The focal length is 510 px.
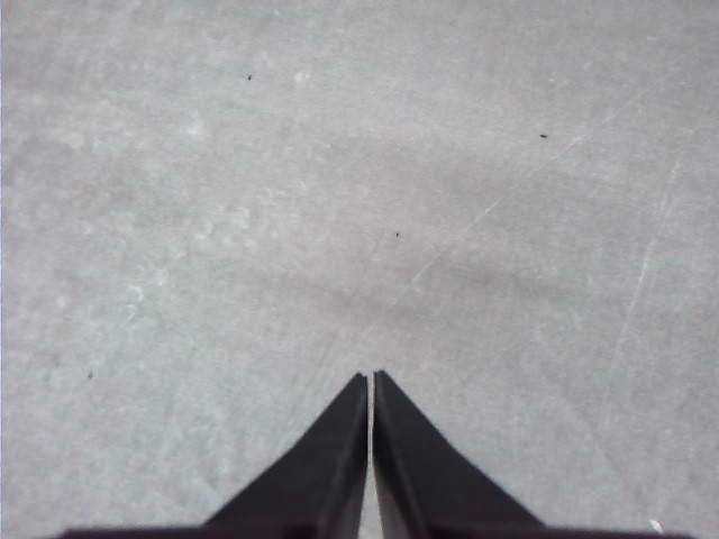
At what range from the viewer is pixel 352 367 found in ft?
1.059

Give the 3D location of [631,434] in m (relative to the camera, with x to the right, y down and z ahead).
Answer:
(0.158, 0.100, 0.307)

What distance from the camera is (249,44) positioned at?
0.402 m

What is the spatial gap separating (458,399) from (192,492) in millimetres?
169

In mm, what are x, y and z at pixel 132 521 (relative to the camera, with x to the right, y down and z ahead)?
(-139, 148, 298)

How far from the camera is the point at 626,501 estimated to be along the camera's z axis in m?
0.295

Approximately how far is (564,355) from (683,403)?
0.075m

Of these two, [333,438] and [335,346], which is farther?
[335,346]

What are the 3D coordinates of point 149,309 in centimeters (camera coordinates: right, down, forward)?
(-14.5, 2.7, 33.8)

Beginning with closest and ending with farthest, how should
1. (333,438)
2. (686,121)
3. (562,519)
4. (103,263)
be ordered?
1. (333,438)
2. (562,519)
3. (103,263)
4. (686,121)

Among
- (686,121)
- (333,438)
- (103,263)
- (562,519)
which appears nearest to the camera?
(333,438)

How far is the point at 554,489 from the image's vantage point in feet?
0.978

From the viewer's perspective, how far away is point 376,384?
0.416ft

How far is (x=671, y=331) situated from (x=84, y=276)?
38.6 centimetres

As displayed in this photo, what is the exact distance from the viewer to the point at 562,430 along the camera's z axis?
0.308m

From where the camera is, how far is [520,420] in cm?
31.1

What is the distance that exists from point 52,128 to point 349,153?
224 mm

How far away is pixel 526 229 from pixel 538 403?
0.379ft

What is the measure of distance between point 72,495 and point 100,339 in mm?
94

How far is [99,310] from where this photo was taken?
0.338m

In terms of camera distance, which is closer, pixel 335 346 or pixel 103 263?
pixel 335 346

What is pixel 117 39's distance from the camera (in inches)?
16.00

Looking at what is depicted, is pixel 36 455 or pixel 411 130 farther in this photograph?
pixel 411 130
